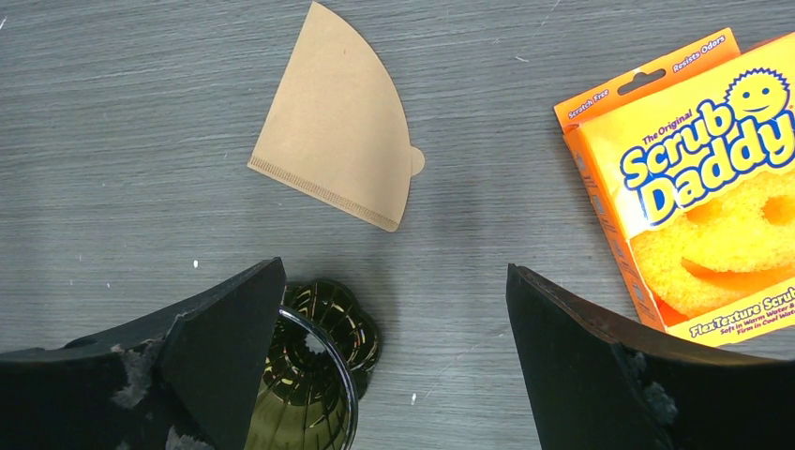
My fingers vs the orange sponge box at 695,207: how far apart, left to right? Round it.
Right: 15 centimetres.
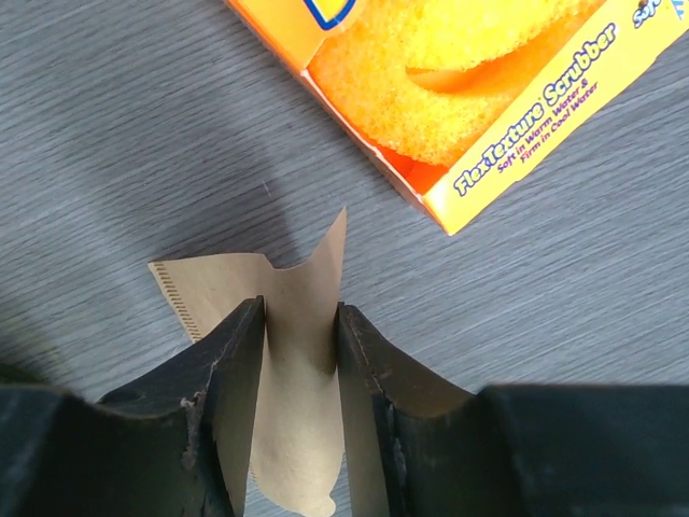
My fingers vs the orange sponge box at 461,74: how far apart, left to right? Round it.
Right: 5 centimetres.
